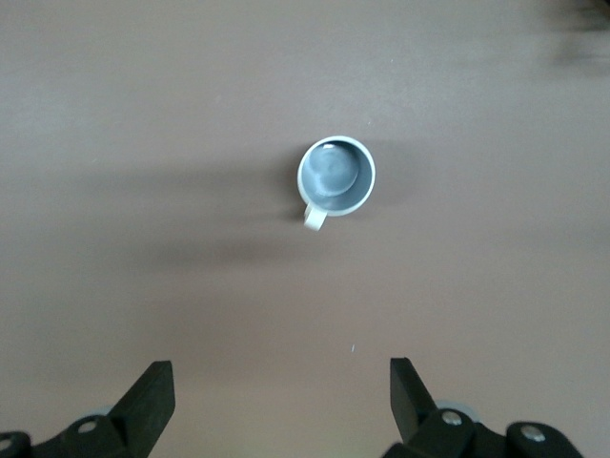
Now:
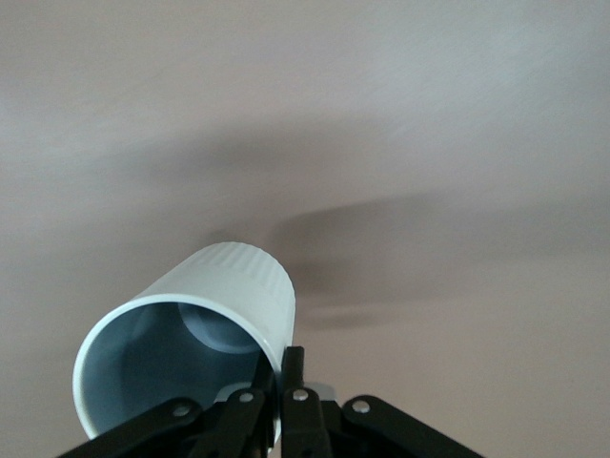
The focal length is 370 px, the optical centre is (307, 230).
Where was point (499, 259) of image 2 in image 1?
[270, 178]
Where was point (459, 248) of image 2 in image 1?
[249, 169]
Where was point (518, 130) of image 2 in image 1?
[278, 106]
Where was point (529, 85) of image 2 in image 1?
[283, 84]
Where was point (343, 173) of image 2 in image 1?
[187, 117]
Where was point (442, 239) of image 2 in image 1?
[240, 163]
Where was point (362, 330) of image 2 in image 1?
[194, 215]
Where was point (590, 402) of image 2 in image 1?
[321, 273]
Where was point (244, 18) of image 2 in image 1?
[138, 23]
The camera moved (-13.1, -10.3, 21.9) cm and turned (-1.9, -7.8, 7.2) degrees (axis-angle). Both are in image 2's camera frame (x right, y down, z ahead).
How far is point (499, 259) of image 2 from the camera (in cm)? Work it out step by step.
Match in image 1: (270, 178)
Lens distortion: small
Without the rotation = (270, 178) rotated by (1.9, 7.8, -7.2) degrees = (313, 168)
Shift in x = 313 − 499 = -186 px
Pixels from centre = 313 − 307 = 6 px
Depth = (focal length × move right − pixels from centre × move ahead) ÷ shift = (370 × (-13.1) − 6 × 21.9) ÷ (-186) = (-4847 − 131.4) ÷ (-186) = -4978.4 ÷ (-186) = 26.8 cm
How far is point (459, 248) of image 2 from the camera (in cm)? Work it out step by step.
Match in image 1: (249, 169)
Lens distortion: small
Without the rotation = (249, 169) rotated by (1.9, 7.8, -7.2) degrees = (292, 162)
Shift in x = 292 − 459 = -167 px
Pixels from centre = 292 − 307 = -15 px
Depth = (focal length × move right − pixels from centre × move ahead) ÷ shift = (370 × (-13.1) − (-15) × 21.9) ÷ (-167) = (-4847 − (-328.5)) ÷ (-167) = -4518.5 ÷ (-167) = 27.1 cm
